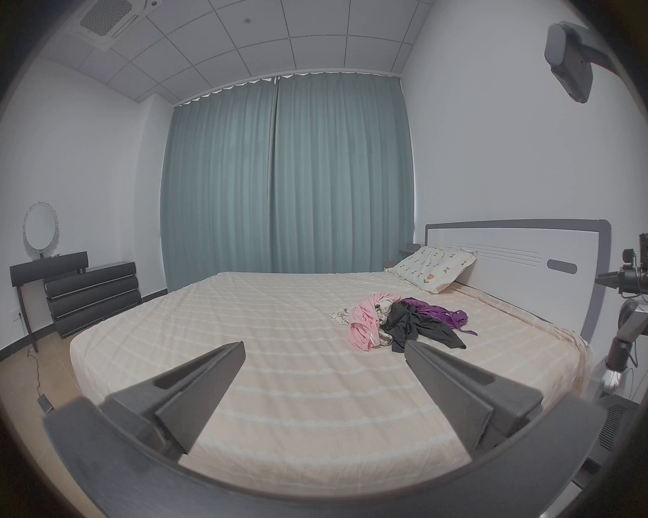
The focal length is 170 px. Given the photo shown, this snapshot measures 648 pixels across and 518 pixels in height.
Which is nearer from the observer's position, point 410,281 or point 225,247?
point 410,281

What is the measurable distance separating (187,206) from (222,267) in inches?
37.64

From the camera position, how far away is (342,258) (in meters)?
1.935

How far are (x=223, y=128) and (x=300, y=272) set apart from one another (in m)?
2.117

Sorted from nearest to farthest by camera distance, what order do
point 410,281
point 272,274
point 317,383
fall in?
point 317,383 < point 410,281 < point 272,274

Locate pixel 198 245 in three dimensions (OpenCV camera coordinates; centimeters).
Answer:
(-160.3, -17.0, 196.4)

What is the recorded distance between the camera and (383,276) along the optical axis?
1.457 metres

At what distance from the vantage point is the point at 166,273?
2033 millimetres

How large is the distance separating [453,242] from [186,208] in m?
2.923

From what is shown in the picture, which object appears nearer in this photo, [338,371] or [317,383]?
[317,383]

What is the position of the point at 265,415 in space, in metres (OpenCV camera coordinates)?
(-0.119, 0.326, 0.278)

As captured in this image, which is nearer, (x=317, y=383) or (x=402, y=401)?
(x=402, y=401)

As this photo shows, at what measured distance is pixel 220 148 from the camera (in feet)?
5.838

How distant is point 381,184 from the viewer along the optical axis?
1.813m

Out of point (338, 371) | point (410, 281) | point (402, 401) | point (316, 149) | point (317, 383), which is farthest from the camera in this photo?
point (316, 149)

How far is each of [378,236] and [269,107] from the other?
2.084 m

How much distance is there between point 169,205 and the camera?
188.7 centimetres

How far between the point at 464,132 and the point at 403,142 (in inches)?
37.87

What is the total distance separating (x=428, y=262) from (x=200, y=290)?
165.0cm

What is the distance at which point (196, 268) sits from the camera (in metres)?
2.013

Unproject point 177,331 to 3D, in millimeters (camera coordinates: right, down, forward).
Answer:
(-582, 290, 545)

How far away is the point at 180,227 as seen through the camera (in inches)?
76.09

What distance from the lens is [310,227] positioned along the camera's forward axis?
1.894 m
